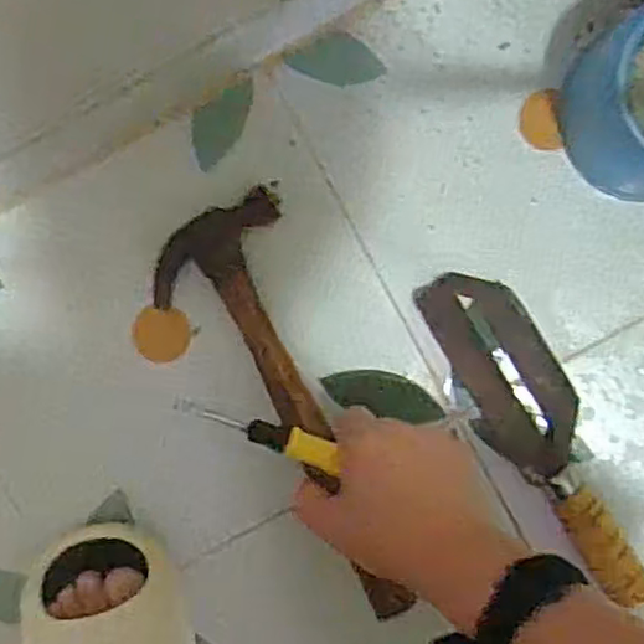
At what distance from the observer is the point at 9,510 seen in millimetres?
571

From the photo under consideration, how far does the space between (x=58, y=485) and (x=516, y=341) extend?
33.1 centimetres

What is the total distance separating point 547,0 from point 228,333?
30.4 centimetres

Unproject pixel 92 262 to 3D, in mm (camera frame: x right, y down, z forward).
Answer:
(-154, -40, 554)

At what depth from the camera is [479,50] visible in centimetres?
52.8

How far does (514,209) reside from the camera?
536mm

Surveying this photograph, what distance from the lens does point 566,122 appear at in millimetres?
529

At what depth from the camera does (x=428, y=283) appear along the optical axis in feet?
1.802

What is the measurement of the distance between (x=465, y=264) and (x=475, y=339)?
5.2 cm

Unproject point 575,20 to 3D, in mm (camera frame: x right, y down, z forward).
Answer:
(167, -199, 526)

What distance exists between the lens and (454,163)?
21.11 inches

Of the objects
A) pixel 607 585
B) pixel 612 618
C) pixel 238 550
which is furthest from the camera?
pixel 238 550

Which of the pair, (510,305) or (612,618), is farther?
(510,305)

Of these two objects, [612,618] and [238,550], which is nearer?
[612,618]

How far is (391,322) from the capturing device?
0.554m

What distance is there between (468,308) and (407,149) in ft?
0.377

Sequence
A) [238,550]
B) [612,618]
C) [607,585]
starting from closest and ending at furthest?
[612,618] → [607,585] → [238,550]

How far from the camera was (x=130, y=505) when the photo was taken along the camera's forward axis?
1.855 feet

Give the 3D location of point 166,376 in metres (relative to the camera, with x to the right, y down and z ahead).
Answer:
(-0.106, 0.037, 0.560)

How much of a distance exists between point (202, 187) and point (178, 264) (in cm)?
5.4

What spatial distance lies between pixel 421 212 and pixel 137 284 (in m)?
0.198

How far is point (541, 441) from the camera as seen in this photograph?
0.539 meters

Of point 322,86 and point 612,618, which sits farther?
point 322,86
